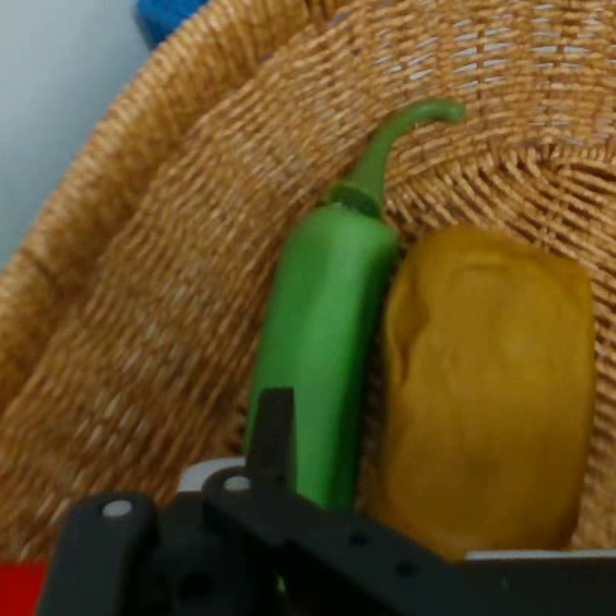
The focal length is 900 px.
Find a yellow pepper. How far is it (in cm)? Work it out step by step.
Pixel: (489, 315)
Edges: (387, 387), (592, 403)
Size in the image = √((592 − 387)² + (403 − 387)²) = 206 px
Actual size ≈ 4.9 cm
Distance from the camera = focal length × actual size / size in the image = 900 × 4.9 / 206 = 21.4 cm
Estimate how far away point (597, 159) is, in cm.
27.7
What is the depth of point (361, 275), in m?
0.240
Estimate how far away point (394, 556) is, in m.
0.110
